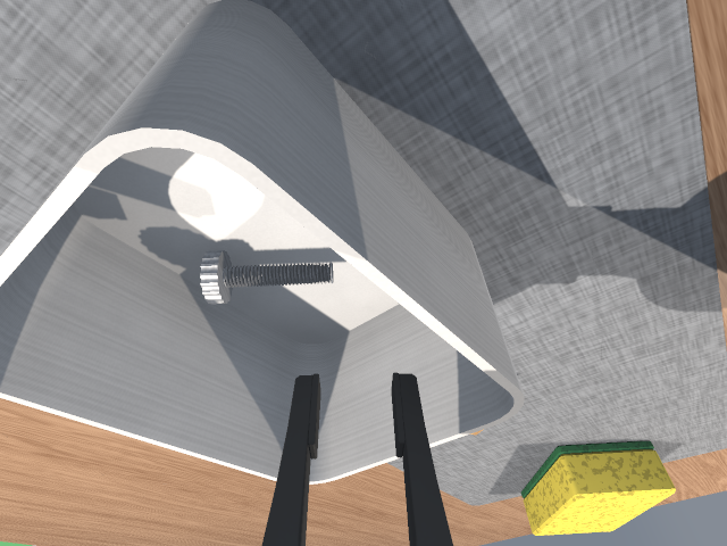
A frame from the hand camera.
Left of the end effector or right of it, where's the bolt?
Left.
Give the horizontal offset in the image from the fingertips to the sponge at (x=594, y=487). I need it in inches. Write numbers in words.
Right by seven inches.
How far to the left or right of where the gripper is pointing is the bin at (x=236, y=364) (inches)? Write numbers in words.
Left by two inches.
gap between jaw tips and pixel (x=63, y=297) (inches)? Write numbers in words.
Four inches.
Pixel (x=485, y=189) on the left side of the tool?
No.
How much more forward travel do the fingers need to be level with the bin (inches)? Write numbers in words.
One inch.
